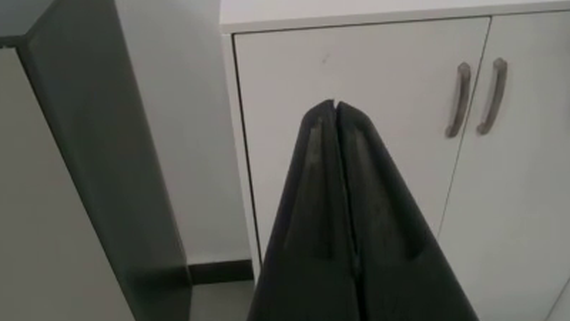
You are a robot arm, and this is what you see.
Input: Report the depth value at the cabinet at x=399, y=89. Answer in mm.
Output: 556 millimeters
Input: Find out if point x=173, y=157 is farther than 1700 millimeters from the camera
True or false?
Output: false
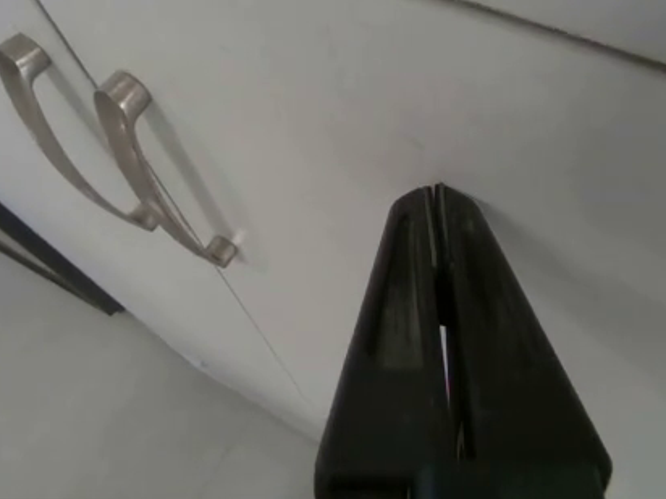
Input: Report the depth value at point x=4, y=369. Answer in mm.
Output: 1090 millimeters
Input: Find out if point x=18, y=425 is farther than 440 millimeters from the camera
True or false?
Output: true
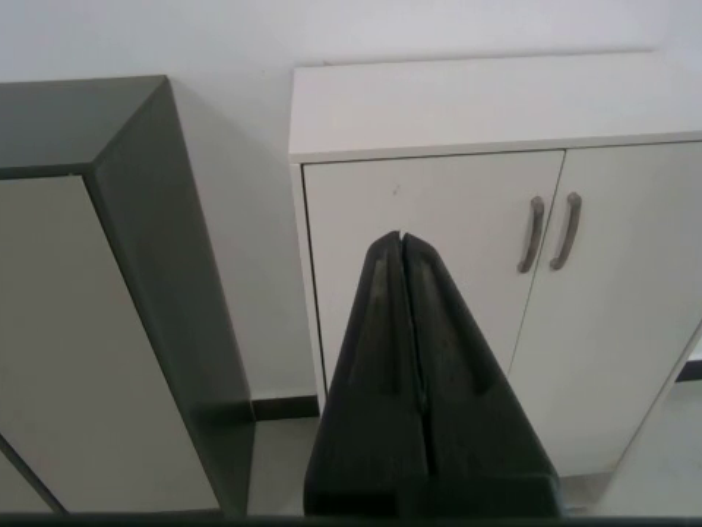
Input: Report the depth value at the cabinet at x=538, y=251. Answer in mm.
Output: 597 millimeters
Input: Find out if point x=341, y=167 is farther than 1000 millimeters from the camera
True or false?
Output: false
